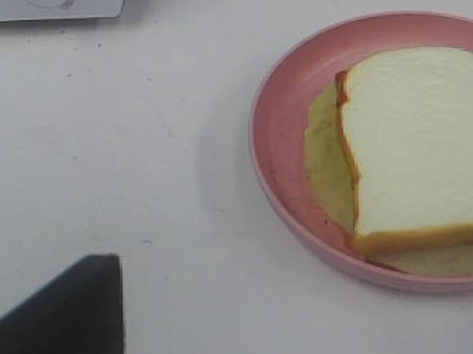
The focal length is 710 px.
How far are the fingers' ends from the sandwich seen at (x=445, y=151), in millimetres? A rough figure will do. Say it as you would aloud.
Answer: Two hundred seventy-five millimetres.
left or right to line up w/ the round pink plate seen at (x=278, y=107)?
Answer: Left.
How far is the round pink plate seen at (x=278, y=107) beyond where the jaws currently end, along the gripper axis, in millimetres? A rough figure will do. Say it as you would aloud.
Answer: Three hundred twenty-three millimetres.
